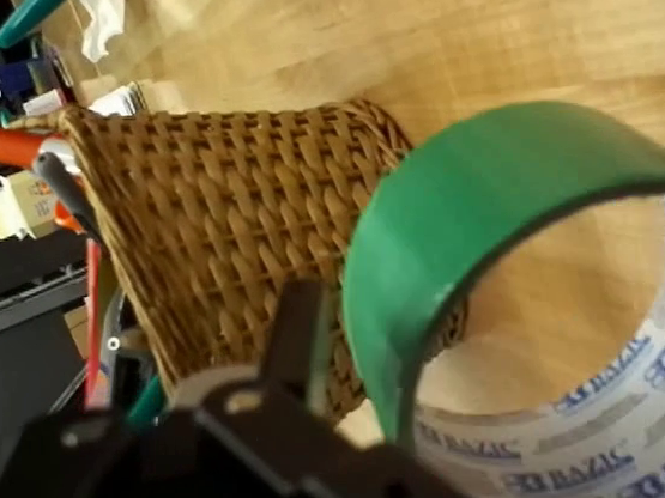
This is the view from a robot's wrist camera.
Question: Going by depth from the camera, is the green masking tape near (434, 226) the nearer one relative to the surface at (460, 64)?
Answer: Yes.

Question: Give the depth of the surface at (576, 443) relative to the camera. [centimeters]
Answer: Looks like 19.3cm.

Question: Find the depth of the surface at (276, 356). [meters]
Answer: The camera is 0.129m from the surface at (276, 356).

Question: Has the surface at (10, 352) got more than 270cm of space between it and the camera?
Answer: Yes.

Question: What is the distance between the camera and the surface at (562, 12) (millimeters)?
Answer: Maybe 215mm.

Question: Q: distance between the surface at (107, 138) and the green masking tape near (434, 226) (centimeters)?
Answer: Around 19.8cm.

